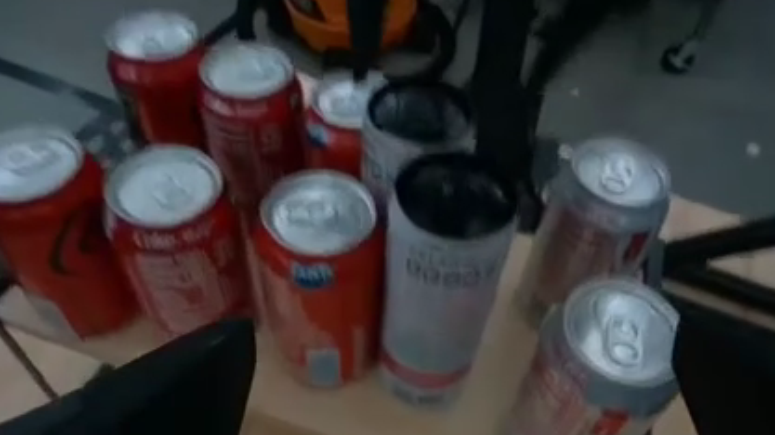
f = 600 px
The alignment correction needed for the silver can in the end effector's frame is 6.2 cm to the right and 8.6 cm down.
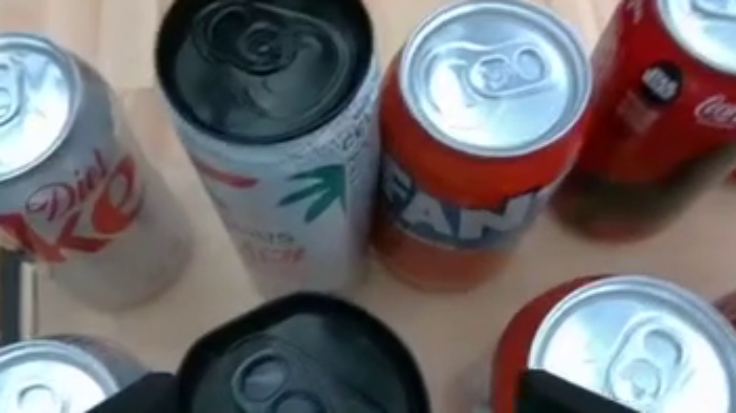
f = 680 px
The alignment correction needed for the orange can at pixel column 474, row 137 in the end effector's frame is 4.2 cm to the right and 2.6 cm up.
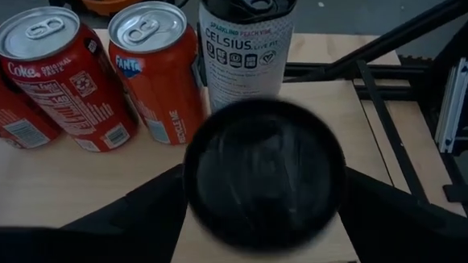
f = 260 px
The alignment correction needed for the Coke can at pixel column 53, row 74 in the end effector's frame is 13.4 cm to the left and 3.3 cm up.
